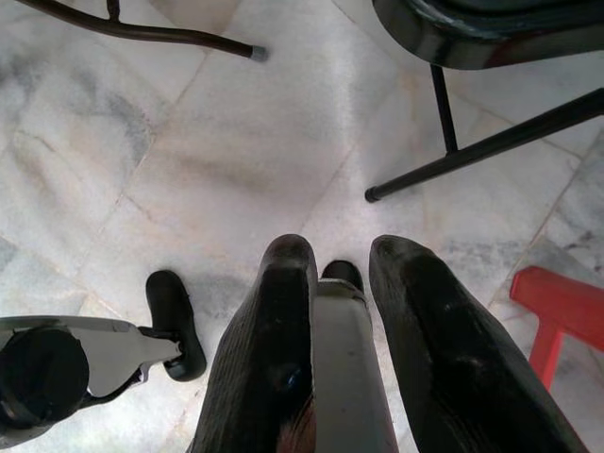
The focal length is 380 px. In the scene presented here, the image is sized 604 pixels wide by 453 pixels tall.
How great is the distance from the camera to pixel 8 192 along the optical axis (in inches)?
29.60

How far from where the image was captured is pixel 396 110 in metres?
0.65

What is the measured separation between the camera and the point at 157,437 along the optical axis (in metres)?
0.68

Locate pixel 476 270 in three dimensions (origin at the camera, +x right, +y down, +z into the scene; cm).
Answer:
(28.6, 7.4, 62.7)

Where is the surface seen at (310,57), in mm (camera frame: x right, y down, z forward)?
(12, -302, 679)

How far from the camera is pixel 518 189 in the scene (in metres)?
0.62

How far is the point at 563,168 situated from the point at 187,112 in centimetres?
65.8

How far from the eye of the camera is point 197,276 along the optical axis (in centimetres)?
68.1

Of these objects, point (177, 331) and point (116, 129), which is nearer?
point (177, 331)

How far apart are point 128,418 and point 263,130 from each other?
1.891 ft

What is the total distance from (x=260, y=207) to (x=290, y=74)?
9.68 inches

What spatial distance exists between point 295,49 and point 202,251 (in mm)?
401

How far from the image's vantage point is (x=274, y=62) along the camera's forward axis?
687mm

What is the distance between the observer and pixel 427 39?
0.24m

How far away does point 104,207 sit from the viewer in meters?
0.72

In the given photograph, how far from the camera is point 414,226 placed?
0.64 m

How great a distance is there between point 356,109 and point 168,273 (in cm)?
44.0

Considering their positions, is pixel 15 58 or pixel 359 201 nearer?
pixel 359 201

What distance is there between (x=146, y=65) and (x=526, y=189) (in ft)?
2.35

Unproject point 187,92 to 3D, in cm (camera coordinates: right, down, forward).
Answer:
(-21.6, -24.9, 70.6)

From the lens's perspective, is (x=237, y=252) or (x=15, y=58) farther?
(x=15, y=58)
